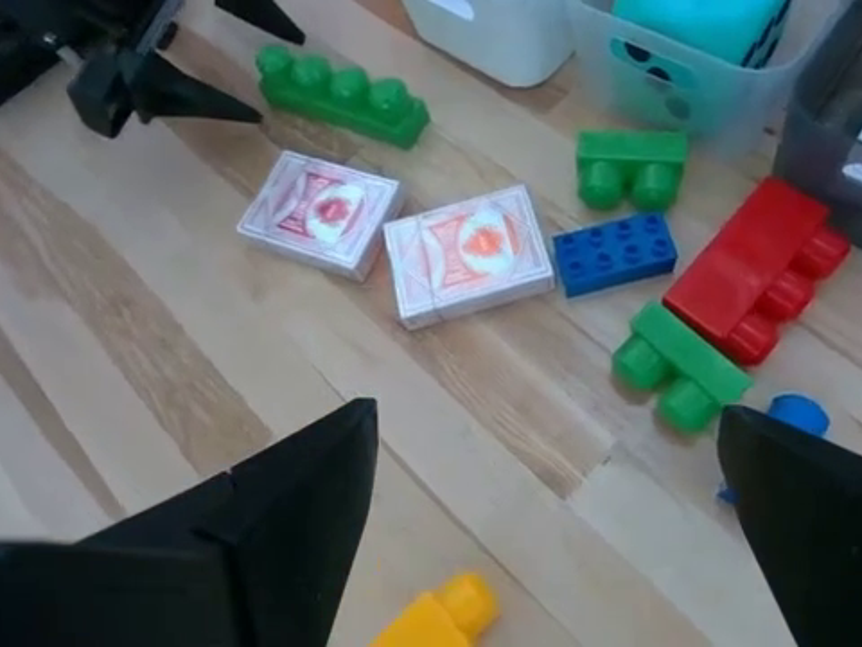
Which direction, left or right, should a viewer glance to move from the blue brick at (x=616, y=252) over to the green brick at (x=370, y=106) in this picture?
Answer:
left
If the photo is cropped starting at the upper edge, would the green brick at (x=370, y=106) be removed before the blue brick at (x=616, y=252)?
Answer:
yes
Which side of the green brick at (x=370, y=106), right or left in the image, would need padding to protect it from a sideways knock against the blue brick at (x=616, y=252)?
Answer:
right
If you swept your eyes down from the top edge of the picture, which of the green brick at (x=370, y=106) or the blue brick at (x=616, y=252) would you come to first?
Answer:
the green brick
